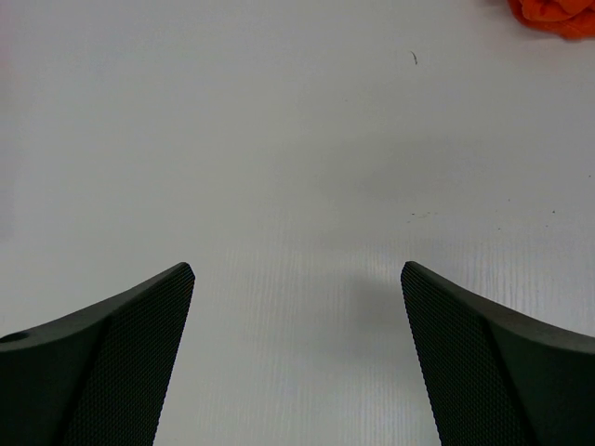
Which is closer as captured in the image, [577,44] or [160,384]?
[160,384]

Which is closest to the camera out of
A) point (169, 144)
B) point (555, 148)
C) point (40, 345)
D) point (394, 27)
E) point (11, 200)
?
point (40, 345)

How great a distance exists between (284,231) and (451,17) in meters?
0.245

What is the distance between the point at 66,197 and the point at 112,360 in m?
0.440

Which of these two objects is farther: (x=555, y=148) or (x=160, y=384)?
(x=555, y=148)

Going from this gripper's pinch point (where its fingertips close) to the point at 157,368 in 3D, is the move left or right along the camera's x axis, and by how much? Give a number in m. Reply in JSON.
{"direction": "left", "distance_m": 0.043}

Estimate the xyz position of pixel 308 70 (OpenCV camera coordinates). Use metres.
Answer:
(0.010, -0.158, 0.361)

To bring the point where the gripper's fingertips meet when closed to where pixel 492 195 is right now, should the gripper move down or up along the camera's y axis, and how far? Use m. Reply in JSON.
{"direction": "up", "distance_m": 0.043}

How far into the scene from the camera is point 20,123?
0.504 m

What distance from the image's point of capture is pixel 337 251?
1.053ft

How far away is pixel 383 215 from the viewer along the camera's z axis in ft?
1.026

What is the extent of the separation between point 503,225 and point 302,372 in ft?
0.670

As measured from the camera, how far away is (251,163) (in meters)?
0.365

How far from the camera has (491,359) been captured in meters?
0.081

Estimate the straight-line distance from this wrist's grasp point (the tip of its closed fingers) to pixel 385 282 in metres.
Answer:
0.173

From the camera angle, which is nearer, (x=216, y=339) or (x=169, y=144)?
(x=216, y=339)

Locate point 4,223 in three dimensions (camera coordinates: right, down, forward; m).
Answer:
(-0.394, -0.006, 0.480)

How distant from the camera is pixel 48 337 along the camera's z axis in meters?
0.074

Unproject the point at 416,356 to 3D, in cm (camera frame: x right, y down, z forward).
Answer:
(9.3, 10.2, 28.7)

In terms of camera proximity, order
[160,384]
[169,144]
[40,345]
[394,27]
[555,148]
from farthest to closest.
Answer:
[169,144] → [394,27] → [555,148] → [160,384] → [40,345]

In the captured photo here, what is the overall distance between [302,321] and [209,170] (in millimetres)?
182

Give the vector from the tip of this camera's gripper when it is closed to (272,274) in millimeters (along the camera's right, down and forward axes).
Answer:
(-23, 26, 188)

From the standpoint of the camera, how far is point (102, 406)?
84 millimetres

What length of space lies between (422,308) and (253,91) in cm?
31.9

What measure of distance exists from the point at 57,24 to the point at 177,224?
0.383 meters

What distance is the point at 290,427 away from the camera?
310 millimetres

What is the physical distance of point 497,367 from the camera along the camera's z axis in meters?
0.078
